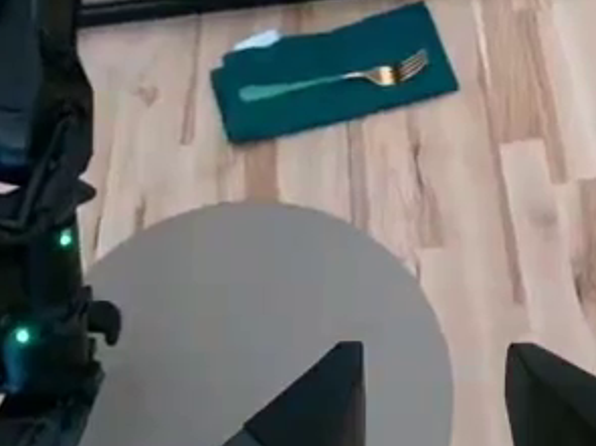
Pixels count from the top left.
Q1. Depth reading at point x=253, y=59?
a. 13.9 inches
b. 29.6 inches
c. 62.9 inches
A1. b. 29.6 inches

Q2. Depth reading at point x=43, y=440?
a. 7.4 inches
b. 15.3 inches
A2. b. 15.3 inches

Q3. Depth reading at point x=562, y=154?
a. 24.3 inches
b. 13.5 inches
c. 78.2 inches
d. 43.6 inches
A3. a. 24.3 inches

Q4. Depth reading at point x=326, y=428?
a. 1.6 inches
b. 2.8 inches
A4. b. 2.8 inches

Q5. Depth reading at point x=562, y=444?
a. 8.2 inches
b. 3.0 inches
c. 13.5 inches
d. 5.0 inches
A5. b. 3.0 inches

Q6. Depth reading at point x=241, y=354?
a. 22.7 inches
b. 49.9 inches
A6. a. 22.7 inches

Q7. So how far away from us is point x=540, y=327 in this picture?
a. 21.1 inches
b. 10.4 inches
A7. a. 21.1 inches

